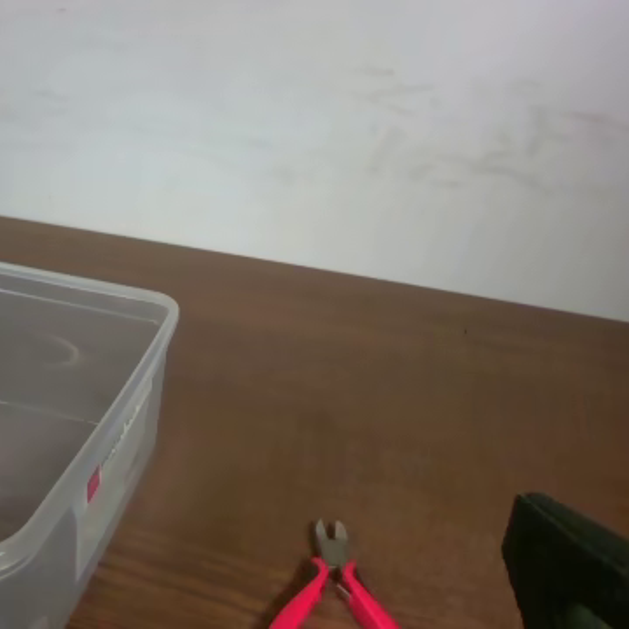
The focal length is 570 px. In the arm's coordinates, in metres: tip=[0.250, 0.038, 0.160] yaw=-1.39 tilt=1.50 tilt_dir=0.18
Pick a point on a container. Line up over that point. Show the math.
Container: pixel (28, 292)
Spot straight below the gripper: below the image
Error right in the image ≈ -0.113 m
Error up in the image ≈ 0.227 m
Image right, in the arm's axes = (cos(yaw), sin(yaw)) = (cos(-1.39), sin(-1.39)) = (0.180, -0.984)
Image up, in the arm's axes = (-sin(yaw), cos(yaw)) = (0.984, 0.180)
Move = error right × image right + error up × image up = -0.113 × (0.180, -0.984) + 0.227 × (0.984, 0.180) = (0.203, 0.152) m
New position = tip + move = (0.250, 0.038) + (0.203, 0.152) = (0.453, 0.190) m
Length of the move = √(0.203² + 0.152²) = 0.254 m
Lined up to begin with (within 0.02 m)? 0.254 ≥ 0.02, so no
